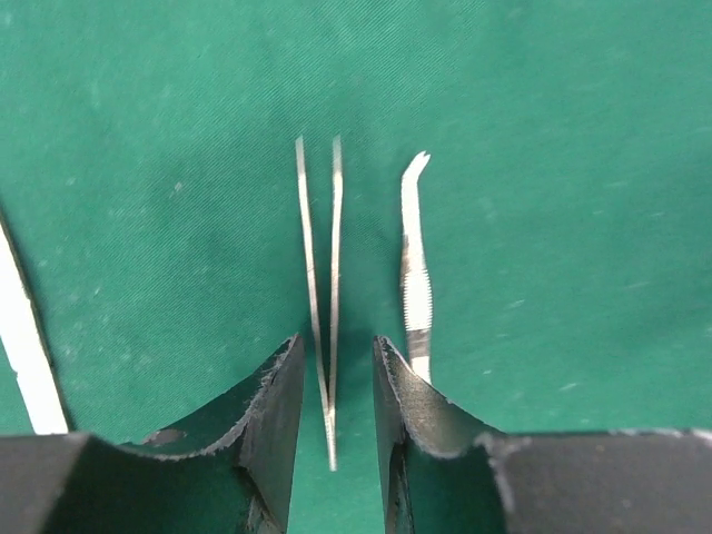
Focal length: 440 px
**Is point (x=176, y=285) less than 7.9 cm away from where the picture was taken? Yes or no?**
no

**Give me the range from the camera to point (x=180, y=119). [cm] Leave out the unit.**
13.0

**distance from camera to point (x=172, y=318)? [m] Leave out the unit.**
0.146

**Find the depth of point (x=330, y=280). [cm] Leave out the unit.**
14.8

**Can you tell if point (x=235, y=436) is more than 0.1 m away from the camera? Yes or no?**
no

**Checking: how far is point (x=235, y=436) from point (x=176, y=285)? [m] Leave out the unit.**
0.087

